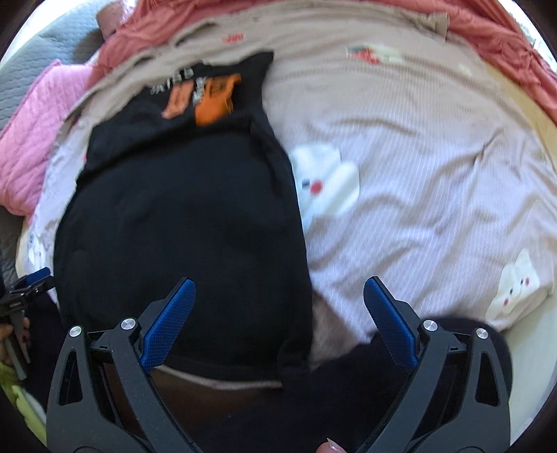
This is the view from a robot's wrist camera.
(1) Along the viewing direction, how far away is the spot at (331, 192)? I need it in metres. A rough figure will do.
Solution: 0.17 metres
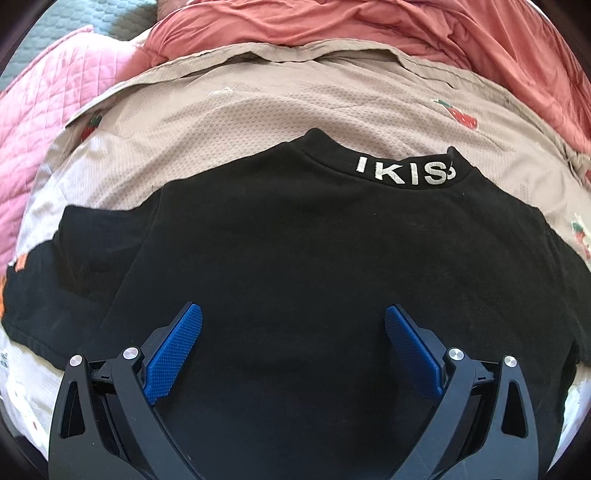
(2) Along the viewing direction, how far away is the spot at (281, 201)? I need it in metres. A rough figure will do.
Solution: 0.14 metres
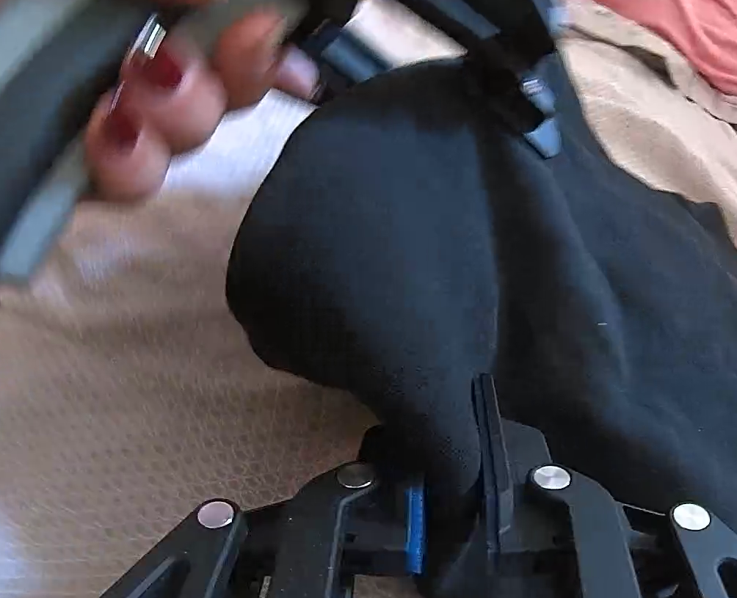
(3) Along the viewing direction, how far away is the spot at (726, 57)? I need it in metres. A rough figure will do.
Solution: 0.32 metres
